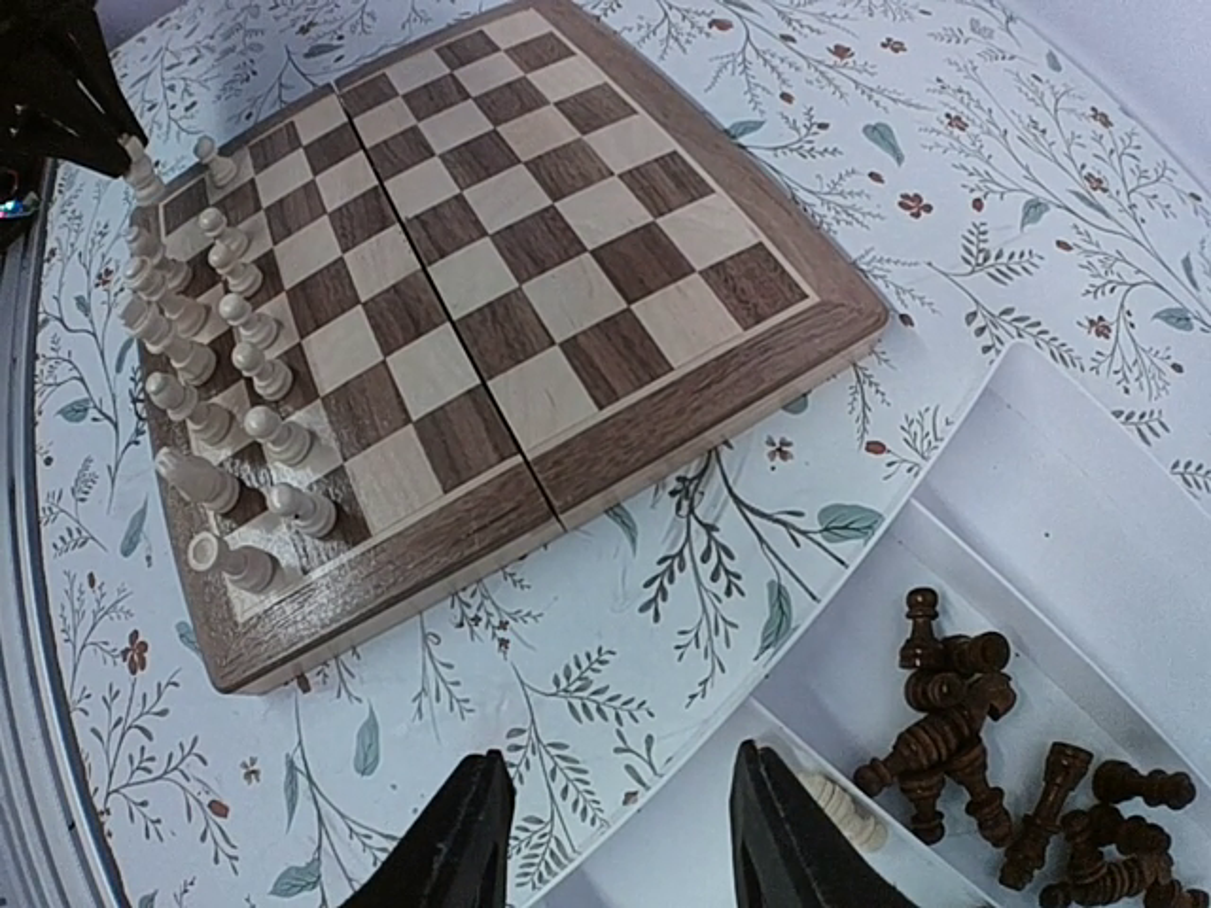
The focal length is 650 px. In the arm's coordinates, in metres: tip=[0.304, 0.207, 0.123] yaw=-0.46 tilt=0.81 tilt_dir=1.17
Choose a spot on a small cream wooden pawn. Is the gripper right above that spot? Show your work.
Small cream wooden pawn: at (246, 566)
Spot straight below the gripper: (640, 733)
Offset right in the image ≈ -0.130 m
Offset up in the image ≈ 0.051 m
Image right, in the arm's axes = (cos(yaw), sin(yaw)) = (cos(-0.46), sin(-0.46)) = (0.896, -0.444)
Image up, in the arm's axes = (-sin(yaw), cos(yaw)) = (0.444, 0.896)
Move = offset right × image right + offset up × image up = -0.130 × (0.896, -0.444) + 0.051 × (0.444, 0.896) = (-0.094, 0.103) m
Goal = tip + move = (0.304, 0.207) + (-0.094, 0.103) = (0.210, 0.310) m
Length of the move = √((-0.094)² + 0.103²) = 0.139 m
Lined up (within 0.02 m)? 0.139 ≥ 0.02, so no
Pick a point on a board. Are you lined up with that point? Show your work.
Board: at (540, 288)
Spot straight below the gripper: (640, 733)
Offset right in the image ≈ -0.031 m
Offset up in the image ≈ 0.158 m
Image right, in the arm's axes = (cos(yaw), sin(yaw)) = (cos(-0.46), sin(-0.46)) = (0.896, -0.444)
Image up, in the arm's axes = (-sin(yaw), cos(yaw)) = (0.444, 0.896)
Move = offset right × image right + offset up × image up = -0.031 × (0.896, -0.444) + 0.158 × (0.444, 0.896) = (0.042, 0.155) m
Goal = tip + move = (0.304, 0.207) + (0.042, 0.155) = (0.346, 0.362) m
Length of the move = √(0.042² + 0.155²) = 0.161 m
Lined up (within 0.02 m)? 0.161 ≥ 0.02, so no
